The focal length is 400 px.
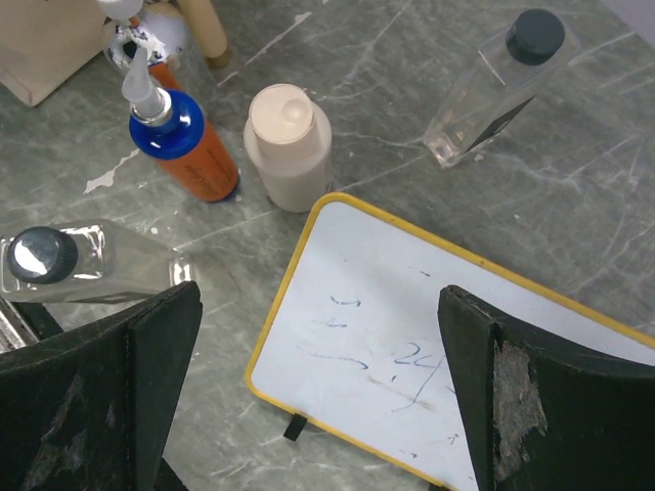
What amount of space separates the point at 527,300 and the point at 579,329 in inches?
1.68

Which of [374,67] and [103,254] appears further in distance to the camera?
[374,67]

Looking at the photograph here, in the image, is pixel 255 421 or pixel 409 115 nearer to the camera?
pixel 255 421

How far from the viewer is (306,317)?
1.078 feet

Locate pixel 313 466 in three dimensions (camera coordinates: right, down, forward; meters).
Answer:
(-0.021, 0.218, 0.389)

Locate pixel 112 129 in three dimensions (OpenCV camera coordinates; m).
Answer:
(-0.248, -0.126, 0.443)

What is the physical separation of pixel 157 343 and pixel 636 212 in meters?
0.50

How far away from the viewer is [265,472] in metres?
0.39

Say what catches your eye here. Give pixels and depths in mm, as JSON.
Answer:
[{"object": "cream bottle", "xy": [289, 144], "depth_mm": 283}, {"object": "yellow-framed whiteboard", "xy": [409, 317], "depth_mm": 309}, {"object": "blue-and-orange bottle", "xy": [189, 153], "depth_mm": 310}]

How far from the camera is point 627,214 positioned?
17.19 inches

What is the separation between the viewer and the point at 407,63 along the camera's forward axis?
1.516 ft

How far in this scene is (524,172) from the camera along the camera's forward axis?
443 mm

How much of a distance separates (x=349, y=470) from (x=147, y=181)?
36.3 centimetres

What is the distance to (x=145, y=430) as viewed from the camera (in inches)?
4.18

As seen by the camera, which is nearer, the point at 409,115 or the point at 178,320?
the point at 178,320

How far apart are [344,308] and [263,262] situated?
0.443 feet

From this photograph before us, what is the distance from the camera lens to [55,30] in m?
0.43

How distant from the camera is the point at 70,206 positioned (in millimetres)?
428
